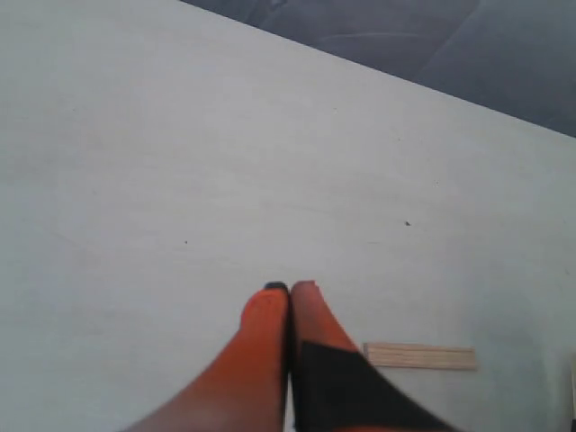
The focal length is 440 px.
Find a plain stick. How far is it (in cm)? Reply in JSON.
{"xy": [420, 357], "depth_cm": 39.3}
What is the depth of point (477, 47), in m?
0.66
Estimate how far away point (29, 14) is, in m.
0.40
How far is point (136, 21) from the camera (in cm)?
43.7
